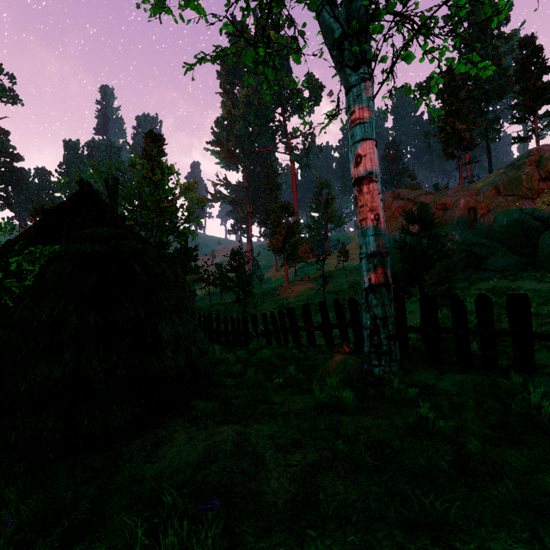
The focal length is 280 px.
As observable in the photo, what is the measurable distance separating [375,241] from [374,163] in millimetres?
1436

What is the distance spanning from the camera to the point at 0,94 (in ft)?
163

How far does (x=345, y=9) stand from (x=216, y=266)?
41634 mm

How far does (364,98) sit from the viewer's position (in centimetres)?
514

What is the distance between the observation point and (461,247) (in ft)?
69.1

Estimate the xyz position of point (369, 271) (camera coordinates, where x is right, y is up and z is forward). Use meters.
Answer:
(1.78, 0.06, 5.19)

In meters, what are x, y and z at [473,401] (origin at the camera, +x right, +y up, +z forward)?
(2.65, -1.69, 3.66)

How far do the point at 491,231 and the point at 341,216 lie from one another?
3707 cm

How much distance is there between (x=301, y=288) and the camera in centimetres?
3350

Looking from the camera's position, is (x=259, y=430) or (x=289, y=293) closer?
(x=259, y=430)

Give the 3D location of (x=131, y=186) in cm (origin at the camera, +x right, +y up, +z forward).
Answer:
(-1348, 838, 2591)

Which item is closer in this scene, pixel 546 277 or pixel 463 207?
pixel 546 277

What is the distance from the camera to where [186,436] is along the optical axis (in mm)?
3275

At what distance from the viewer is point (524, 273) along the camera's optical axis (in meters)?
19.1

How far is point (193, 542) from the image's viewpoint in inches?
73.3

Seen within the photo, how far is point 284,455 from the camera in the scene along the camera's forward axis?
2.73m

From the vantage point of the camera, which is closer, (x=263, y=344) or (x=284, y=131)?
(x=263, y=344)

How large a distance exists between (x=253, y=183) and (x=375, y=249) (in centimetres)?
6131

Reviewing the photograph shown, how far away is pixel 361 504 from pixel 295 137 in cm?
6684

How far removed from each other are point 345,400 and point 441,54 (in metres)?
10.4

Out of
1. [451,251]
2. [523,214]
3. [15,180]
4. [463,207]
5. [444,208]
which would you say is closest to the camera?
[451,251]

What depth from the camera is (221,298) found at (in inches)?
1793

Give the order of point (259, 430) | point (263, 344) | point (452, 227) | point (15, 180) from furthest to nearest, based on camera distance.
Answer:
1. point (15, 180)
2. point (452, 227)
3. point (263, 344)
4. point (259, 430)
